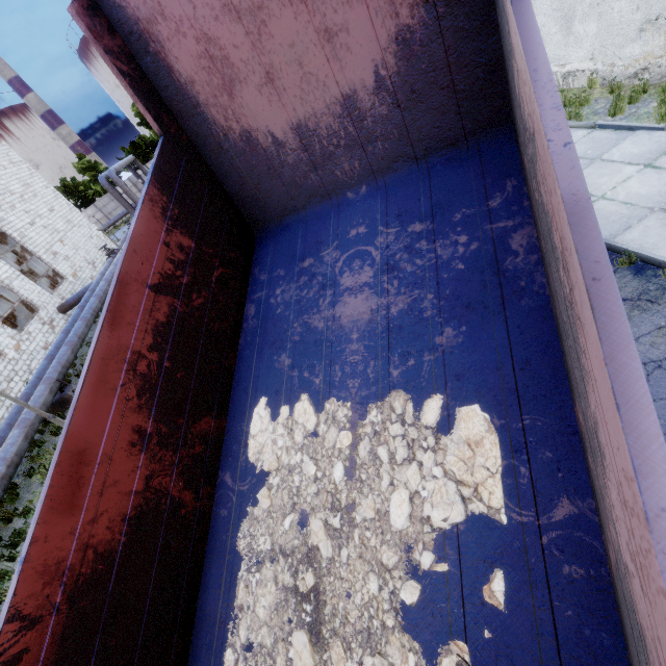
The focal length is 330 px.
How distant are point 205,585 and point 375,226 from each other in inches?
142

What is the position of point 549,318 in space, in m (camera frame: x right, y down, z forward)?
(1.42, -0.09, 2.18)

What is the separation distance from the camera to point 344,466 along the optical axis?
8.37 ft

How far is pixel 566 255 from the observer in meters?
1.17

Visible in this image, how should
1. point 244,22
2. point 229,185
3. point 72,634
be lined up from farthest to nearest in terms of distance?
point 229,185 → point 244,22 → point 72,634

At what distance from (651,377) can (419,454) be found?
373 centimetres

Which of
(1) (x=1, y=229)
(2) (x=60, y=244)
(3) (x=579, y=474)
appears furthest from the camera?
(2) (x=60, y=244)

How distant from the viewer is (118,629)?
7.73 ft

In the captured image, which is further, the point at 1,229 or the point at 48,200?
the point at 48,200

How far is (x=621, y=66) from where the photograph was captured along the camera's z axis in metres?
8.21

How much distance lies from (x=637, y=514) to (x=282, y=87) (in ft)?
12.1

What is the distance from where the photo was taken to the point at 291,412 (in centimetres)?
304

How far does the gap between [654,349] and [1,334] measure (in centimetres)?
2353

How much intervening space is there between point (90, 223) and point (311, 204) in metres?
35.2

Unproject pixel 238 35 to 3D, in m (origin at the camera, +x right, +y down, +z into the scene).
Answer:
(-0.81, -2.55, 2.85)

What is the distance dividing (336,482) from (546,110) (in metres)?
2.47

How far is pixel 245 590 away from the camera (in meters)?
2.61

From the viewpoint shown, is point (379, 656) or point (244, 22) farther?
point (244, 22)

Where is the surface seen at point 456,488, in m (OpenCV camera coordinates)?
(0.78, 0.98, 2.11)

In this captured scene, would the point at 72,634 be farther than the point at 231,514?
No

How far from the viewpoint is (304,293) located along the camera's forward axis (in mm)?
3471

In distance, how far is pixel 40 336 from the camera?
18.1 metres

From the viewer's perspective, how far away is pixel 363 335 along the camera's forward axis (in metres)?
2.91
